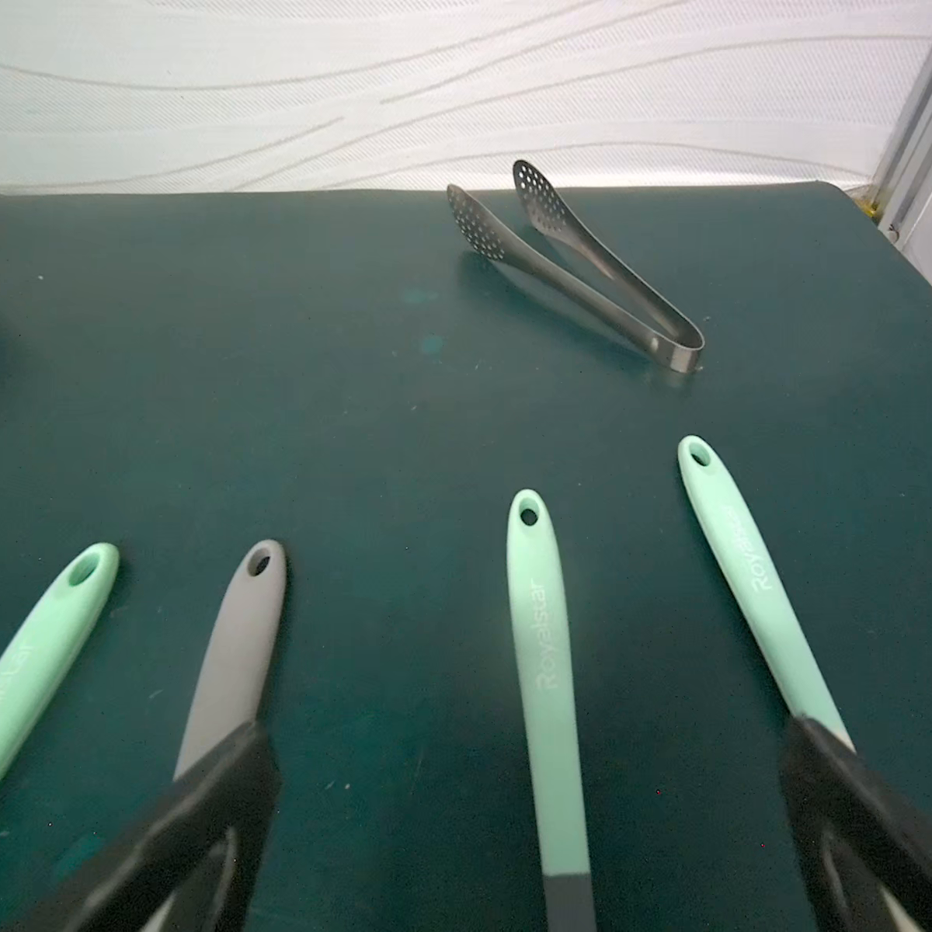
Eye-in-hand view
Query: How far left or right of the fingertips is the mint-handled spatula at column 40, row 652? Give it in centimeters. Round it. Just the number. Count right as positive.
Result: -15
Query: How far does the hand have to reach forward to get level with the mint-handled spatula at column 40, row 652? Give it in centimeters. Round it. Just the number.
Result: 6
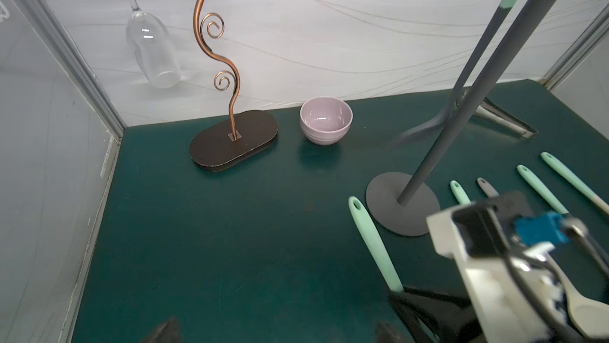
Query: How far left or right of the fingertips is the thin pole at column 530, row 22? Give it in centimeters. Round it. Just the number. Count right as positive.
Result: 23
Query: How far does the hand have to reach forward to get level with the thin pole at column 530, row 22? Give it in centimeters. Round it. Just the number.
Result: 20
